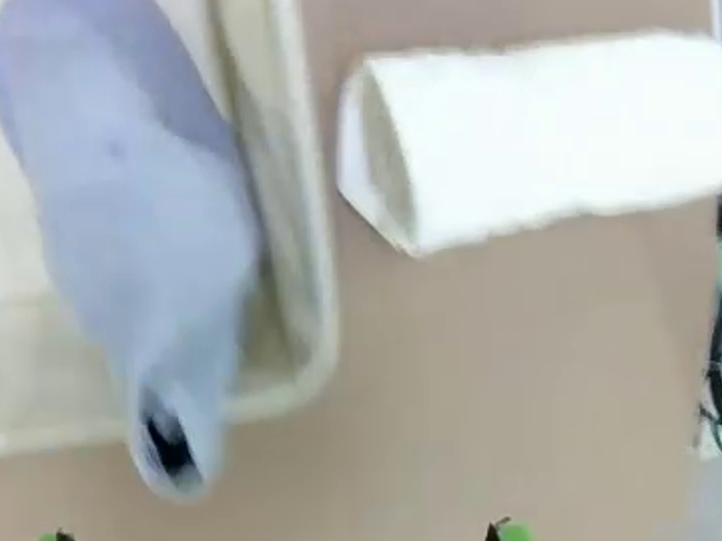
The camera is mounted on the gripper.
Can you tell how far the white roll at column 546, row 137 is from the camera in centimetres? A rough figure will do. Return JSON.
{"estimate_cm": 32}
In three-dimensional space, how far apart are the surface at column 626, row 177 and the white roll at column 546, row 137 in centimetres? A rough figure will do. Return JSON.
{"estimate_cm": 5}
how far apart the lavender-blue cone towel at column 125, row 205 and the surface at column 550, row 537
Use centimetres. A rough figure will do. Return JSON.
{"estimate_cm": 41}
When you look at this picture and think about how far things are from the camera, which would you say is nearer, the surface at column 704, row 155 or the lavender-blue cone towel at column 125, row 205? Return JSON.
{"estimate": "lavender-blue cone towel at column 125, row 205"}
